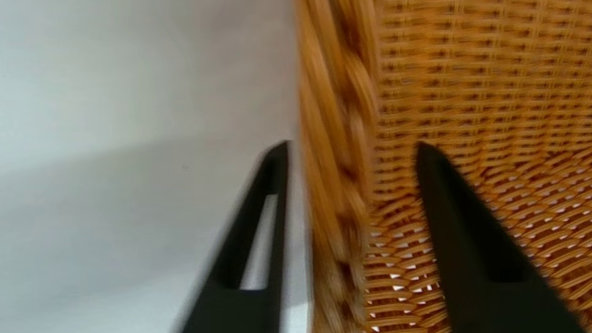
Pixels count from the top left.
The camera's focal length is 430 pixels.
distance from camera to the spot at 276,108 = 0.178 m
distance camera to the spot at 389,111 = 0.189 m
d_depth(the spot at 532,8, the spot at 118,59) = 0.043 m
